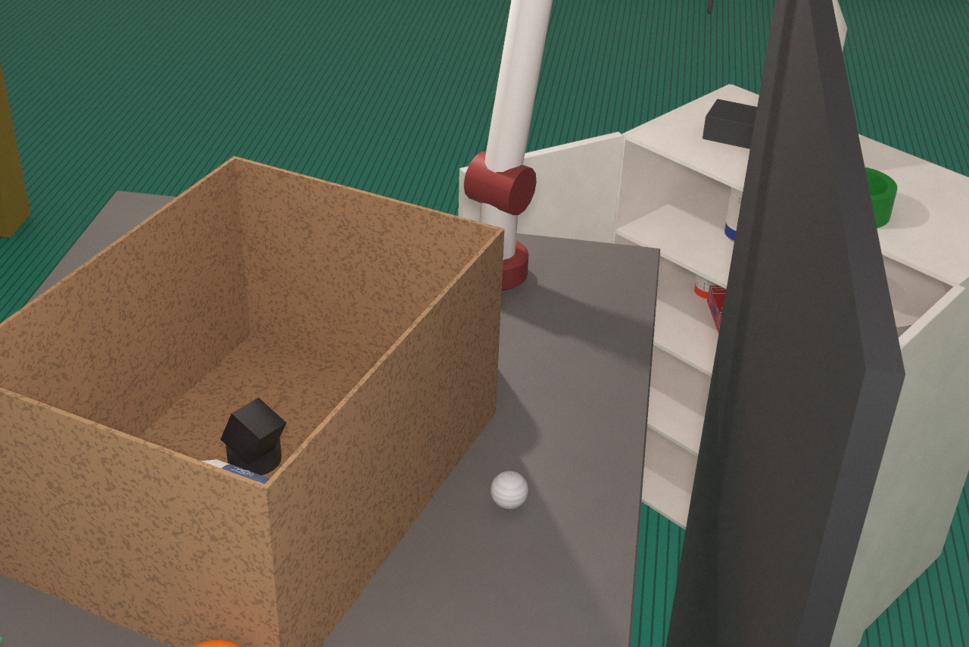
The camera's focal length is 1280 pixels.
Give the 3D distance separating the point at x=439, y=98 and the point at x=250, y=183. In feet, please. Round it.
Roughly 8 ft
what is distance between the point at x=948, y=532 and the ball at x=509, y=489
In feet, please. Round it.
Roughly 5 ft
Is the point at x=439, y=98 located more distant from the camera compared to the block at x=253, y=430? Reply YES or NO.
YES
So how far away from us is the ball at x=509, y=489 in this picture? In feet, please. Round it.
Roughly 4 ft
